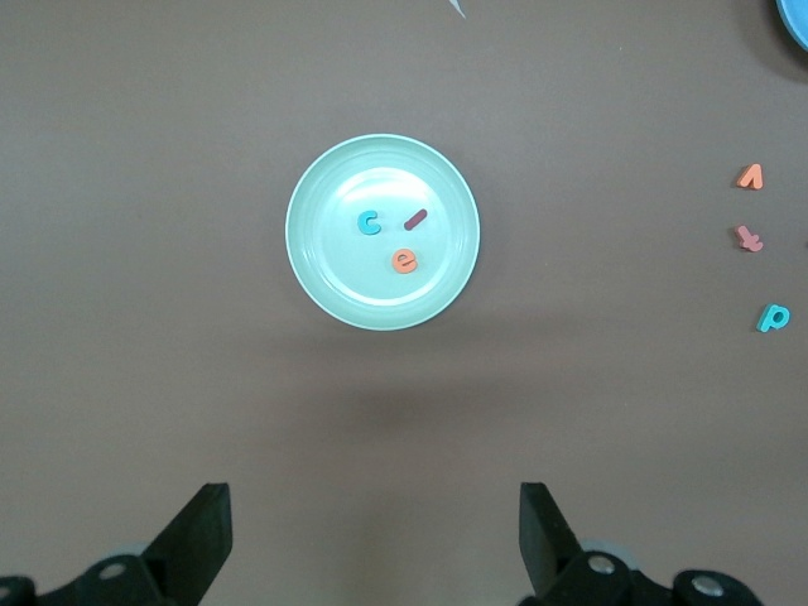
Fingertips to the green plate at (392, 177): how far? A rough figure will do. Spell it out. thirty-nine centimetres
